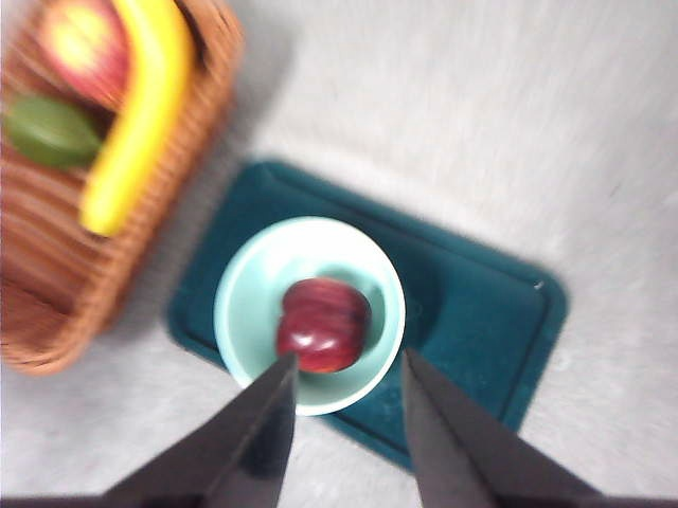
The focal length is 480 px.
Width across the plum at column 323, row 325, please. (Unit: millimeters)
57
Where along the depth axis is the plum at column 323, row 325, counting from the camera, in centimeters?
30.0
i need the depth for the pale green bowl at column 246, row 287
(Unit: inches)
12.9
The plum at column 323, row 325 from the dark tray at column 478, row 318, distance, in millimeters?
111
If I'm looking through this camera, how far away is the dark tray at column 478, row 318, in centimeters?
33.3
